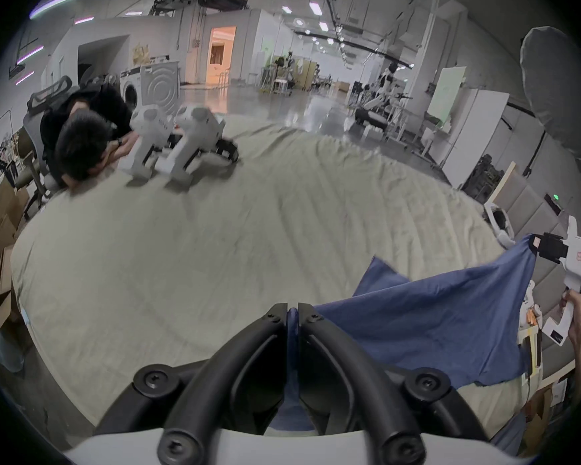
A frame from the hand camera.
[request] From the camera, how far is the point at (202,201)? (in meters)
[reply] Around 0.372 meters.
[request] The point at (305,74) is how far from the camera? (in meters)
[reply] Around 4.810 meters.
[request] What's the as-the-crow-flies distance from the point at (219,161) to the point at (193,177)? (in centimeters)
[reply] Around 10.4 centimeters.
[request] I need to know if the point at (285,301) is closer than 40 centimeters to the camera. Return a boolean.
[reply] True
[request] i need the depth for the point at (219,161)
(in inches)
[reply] Around 19.3 inches.
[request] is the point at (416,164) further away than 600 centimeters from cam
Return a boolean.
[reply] False
